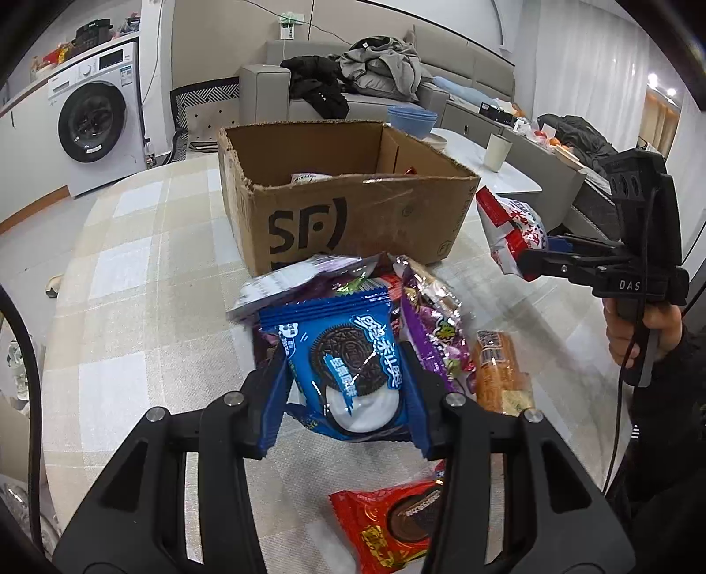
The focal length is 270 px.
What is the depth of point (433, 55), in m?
2.24
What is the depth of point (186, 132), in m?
1.96
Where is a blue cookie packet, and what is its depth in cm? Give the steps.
Pixel: (339, 343)
Edges: (294, 380), (400, 362)
Span in pixels = sqrt((400 - 294)**2 + (380 - 362)**2) = 108 px
Real span ~ 4.3 cm
Depth = focal length * real span / span in pixels = 270 * 4.3 / 108 = 10.8 cm
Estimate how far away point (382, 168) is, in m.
0.39
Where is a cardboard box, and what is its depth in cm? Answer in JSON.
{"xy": [349, 214], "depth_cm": 21.3}
